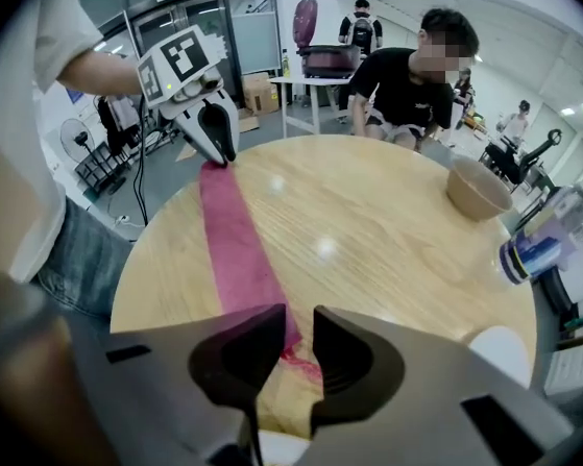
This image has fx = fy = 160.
How far is the surface at 341,290 from me, looking through this camera?
12.9cm

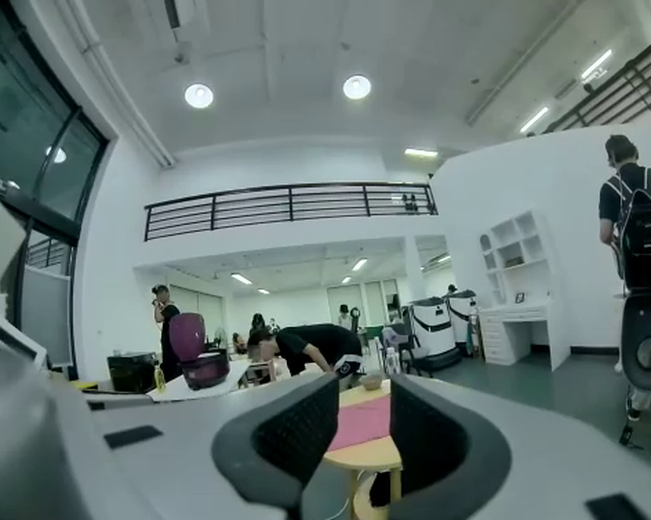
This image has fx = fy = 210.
How far is the surface at 426,320 from me, looking through this camera?
273.3cm

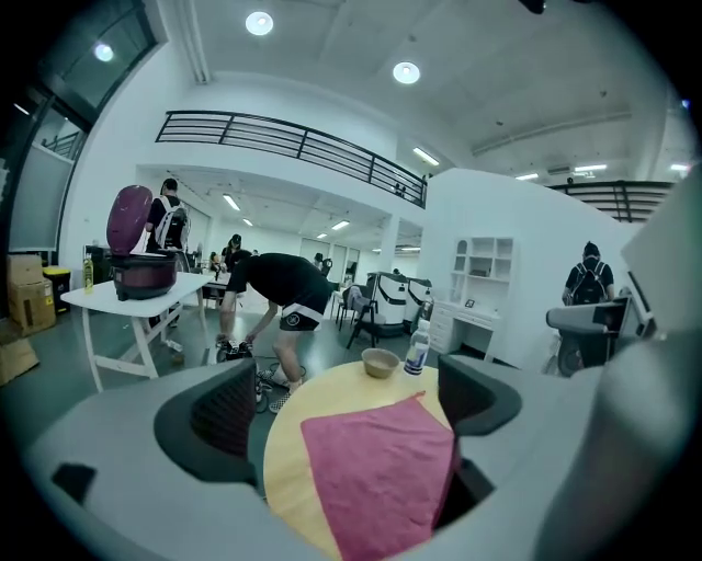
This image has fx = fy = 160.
How far is the surface at 419,373 from me, looking through this camera?
44.3cm

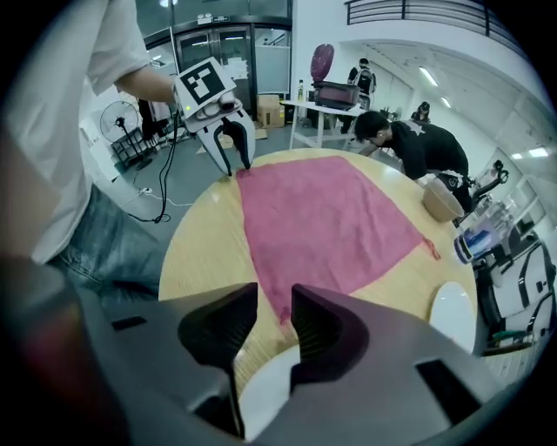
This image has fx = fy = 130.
How far is the surface at 264,202 from me, looking through this camera?
21.0cm

